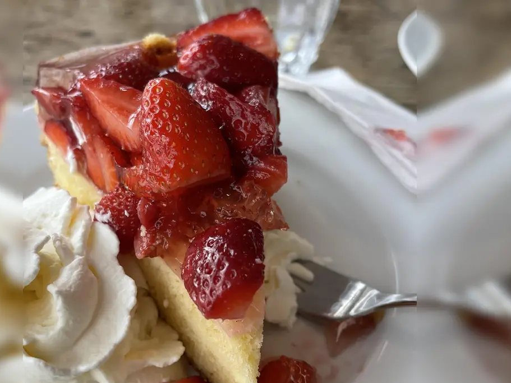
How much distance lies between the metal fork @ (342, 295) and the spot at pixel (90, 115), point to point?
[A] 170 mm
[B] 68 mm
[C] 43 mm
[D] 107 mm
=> D
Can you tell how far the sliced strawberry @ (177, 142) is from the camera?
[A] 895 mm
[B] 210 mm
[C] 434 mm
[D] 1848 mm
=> B
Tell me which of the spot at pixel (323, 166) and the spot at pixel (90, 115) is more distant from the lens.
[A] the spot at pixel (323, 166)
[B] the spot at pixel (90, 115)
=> A
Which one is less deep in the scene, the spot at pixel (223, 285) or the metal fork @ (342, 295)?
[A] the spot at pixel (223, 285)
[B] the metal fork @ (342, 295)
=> A
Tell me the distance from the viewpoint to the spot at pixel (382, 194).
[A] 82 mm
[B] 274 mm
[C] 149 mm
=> B
